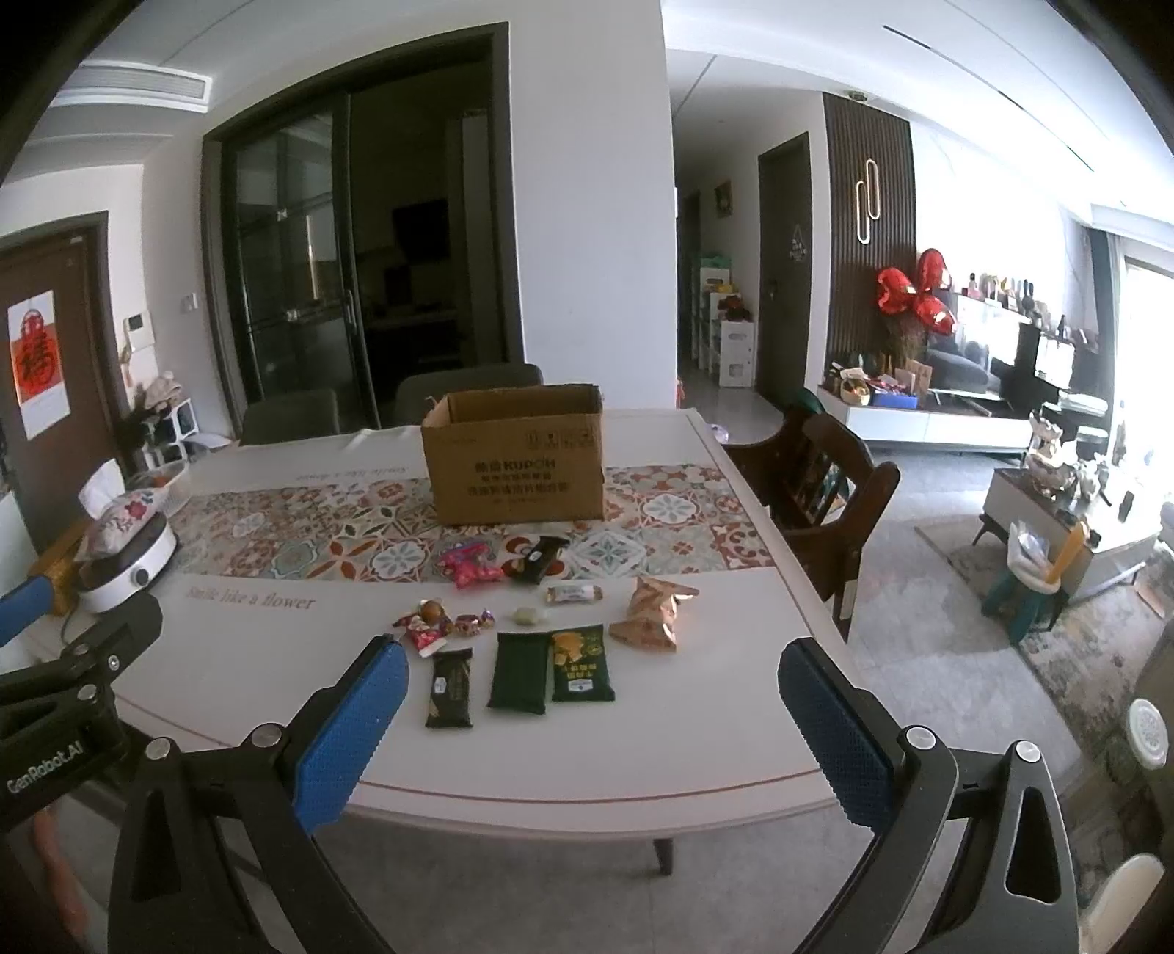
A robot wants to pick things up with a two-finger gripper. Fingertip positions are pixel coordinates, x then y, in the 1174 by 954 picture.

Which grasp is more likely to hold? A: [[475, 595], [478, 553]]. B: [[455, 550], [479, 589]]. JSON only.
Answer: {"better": "B", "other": "finger_hits_object"}

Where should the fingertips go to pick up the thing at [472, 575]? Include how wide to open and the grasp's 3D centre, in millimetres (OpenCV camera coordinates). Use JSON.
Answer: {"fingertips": [[444, 582], [510, 563]], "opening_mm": 81, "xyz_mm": [-134, 78, 505]}

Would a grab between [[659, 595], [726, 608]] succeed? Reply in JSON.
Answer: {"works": false, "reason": "finger_hits_object"}

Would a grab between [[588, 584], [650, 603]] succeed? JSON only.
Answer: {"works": false, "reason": "finger_hits_object"}

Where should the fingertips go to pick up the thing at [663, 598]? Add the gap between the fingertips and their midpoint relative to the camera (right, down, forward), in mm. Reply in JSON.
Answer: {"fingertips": [[619, 606], [686, 626]], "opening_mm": 71, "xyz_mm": [57, 108, 430]}

